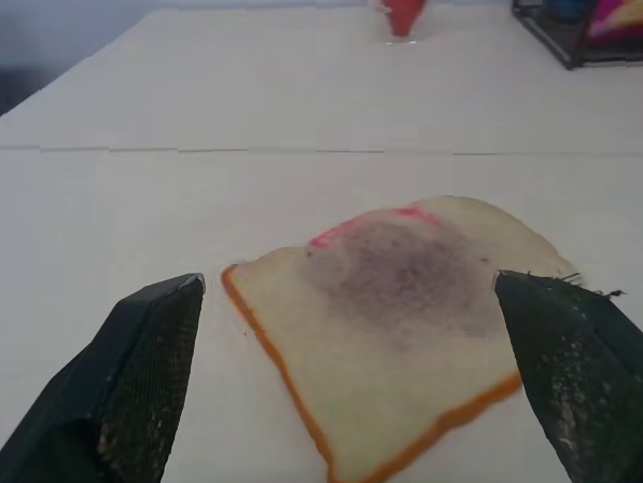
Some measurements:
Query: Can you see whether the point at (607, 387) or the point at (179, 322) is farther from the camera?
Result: Probably the point at (179, 322).
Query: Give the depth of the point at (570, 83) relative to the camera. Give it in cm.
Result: It's roughly 37.8 cm from the lens.
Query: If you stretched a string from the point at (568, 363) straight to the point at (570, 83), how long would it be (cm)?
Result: Estimated: 38.7 cm.
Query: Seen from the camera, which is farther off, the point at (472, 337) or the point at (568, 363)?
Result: I'd go with the point at (472, 337).
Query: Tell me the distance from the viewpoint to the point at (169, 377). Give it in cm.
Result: Close to 7.9 cm.
